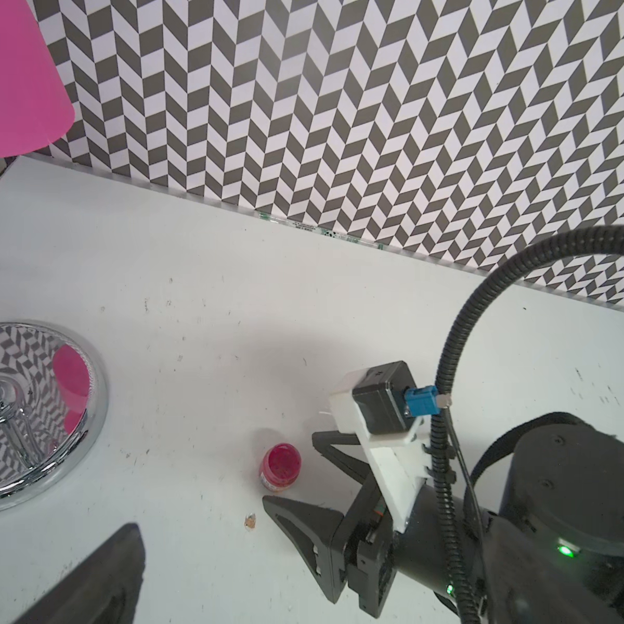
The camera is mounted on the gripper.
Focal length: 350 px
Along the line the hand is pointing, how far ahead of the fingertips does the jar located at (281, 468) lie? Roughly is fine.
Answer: Still 17 cm.
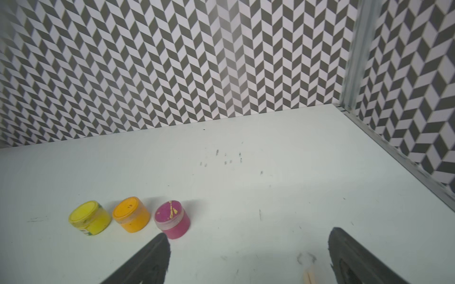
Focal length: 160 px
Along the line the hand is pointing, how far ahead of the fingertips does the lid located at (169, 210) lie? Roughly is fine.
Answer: Still 9 cm.
